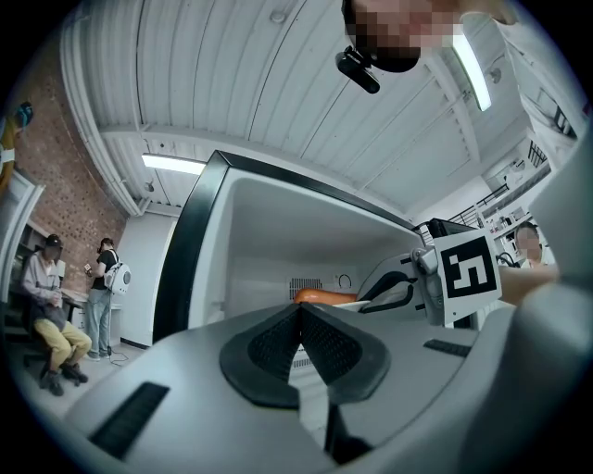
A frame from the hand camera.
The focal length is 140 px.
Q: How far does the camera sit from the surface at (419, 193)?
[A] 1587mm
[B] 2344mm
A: B
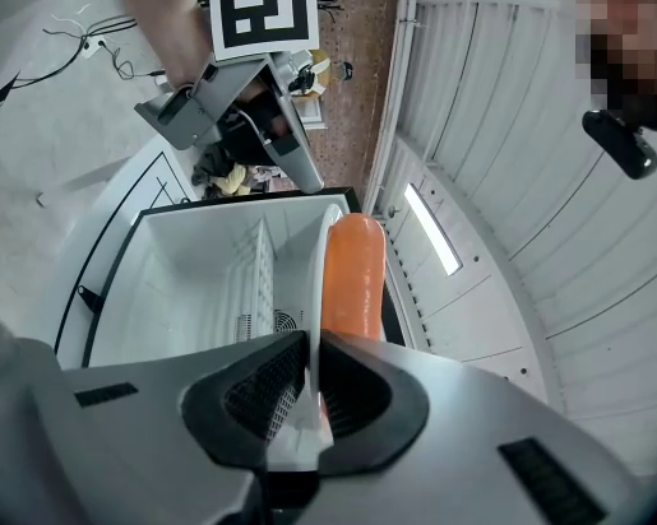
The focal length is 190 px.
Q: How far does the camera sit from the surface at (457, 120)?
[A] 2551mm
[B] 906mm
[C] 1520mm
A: C
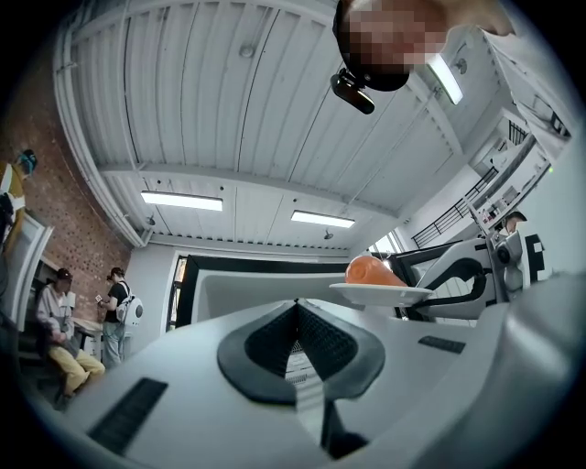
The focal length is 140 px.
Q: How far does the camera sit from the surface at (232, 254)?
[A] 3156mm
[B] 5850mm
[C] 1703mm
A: A
